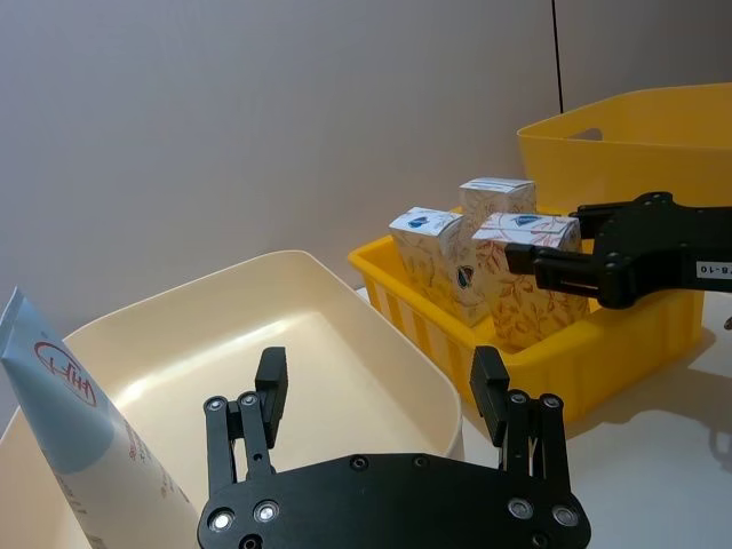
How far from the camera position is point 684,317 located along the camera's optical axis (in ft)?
0.950

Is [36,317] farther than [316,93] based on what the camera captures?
No

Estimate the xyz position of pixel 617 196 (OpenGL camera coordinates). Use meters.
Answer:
(0.233, 0.075, -0.413)

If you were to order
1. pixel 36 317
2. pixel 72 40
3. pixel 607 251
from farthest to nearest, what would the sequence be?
pixel 72 40, pixel 607 251, pixel 36 317

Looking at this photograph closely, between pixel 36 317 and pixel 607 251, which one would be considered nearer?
pixel 36 317

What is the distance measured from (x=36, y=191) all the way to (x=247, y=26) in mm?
235

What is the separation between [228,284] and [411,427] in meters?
0.249

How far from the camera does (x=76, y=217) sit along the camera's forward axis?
40.0cm

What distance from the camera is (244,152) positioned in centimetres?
43.9

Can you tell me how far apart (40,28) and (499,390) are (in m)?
0.428

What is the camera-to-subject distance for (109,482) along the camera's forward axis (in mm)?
192

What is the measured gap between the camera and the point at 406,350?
26.6cm

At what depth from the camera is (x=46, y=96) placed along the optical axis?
1.197ft

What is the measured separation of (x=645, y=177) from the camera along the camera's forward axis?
0.376 m

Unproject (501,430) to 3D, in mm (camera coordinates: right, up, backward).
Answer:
(47, -53, -154)

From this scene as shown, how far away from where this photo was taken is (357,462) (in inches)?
5.01

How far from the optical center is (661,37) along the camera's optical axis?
0.599 m

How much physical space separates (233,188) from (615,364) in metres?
0.360

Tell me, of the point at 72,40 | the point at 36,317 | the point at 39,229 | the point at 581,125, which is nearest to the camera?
the point at 36,317

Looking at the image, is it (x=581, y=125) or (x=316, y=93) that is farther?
(x=581, y=125)

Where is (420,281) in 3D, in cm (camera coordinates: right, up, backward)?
(4.8, -0.5, -39.4)

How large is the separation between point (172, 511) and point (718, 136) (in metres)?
0.624

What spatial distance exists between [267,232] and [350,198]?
0.098 metres
